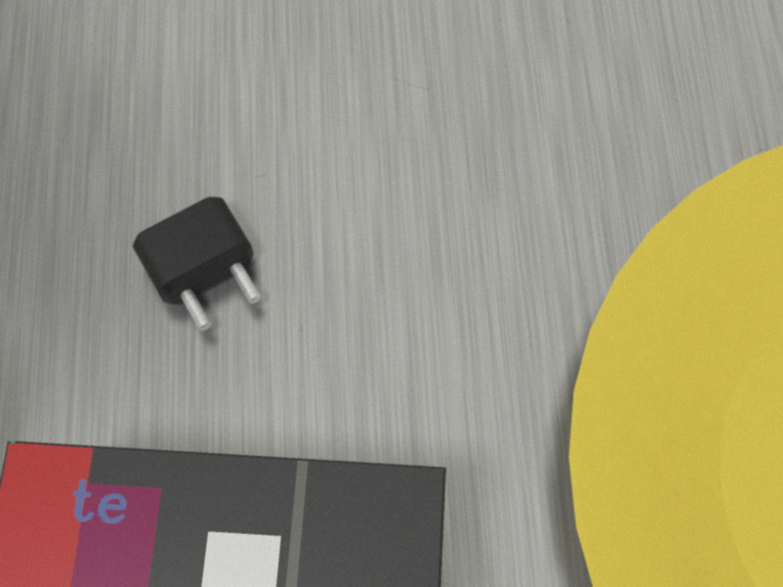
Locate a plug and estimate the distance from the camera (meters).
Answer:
[196, 254], 0.368 meters

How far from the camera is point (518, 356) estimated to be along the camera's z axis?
37.3 cm

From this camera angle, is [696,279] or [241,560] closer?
[241,560]

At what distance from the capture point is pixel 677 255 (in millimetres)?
365

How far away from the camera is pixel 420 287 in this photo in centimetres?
38.2

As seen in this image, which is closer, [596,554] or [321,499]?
[321,499]

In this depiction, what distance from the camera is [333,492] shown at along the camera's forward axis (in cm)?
28.5

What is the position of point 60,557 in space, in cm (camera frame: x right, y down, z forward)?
(-8.4, 6.7, 27.9)

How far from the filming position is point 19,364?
14.66 inches

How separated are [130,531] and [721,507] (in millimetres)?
186

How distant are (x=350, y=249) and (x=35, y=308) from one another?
11.1 centimetres

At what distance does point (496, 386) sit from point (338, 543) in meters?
0.107

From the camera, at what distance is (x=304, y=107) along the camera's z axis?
1.341 feet

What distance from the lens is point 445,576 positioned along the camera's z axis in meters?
0.347

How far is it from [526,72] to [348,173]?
79mm

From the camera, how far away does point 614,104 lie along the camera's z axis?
40.9 cm

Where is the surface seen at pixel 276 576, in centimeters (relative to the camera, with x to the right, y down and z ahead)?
(-2.9, 7.2, 27.7)

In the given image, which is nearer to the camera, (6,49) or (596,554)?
(596,554)
